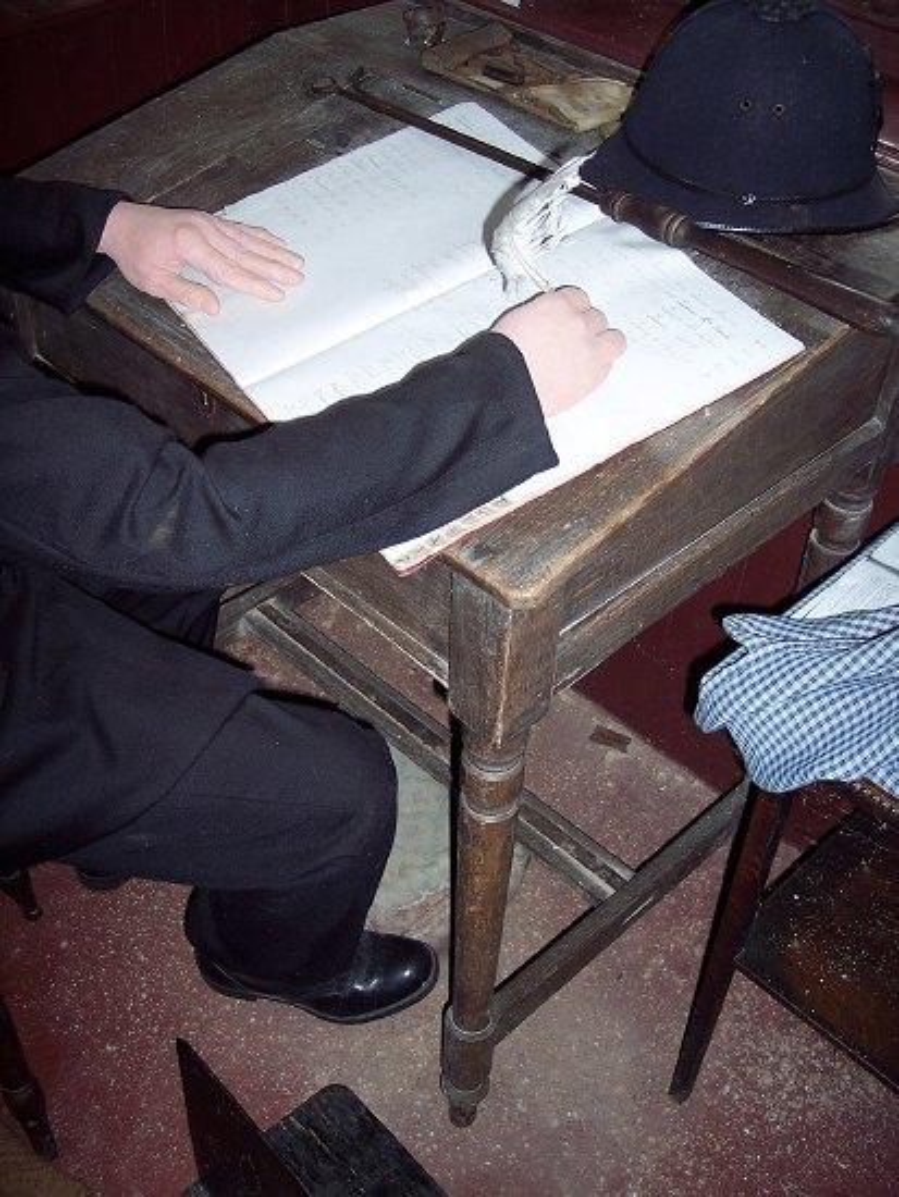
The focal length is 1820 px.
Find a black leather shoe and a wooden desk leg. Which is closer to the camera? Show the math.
Black leather shoe: at (355, 989), depth ≈ 242.5 cm
Wooden desk leg: at (486, 812), depth ≈ 185.5 cm
Comparison: 185.5 < 242.5
Closer: wooden desk leg
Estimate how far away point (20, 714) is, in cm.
184.7
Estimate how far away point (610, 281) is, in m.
1.827
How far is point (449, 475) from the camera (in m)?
1.670
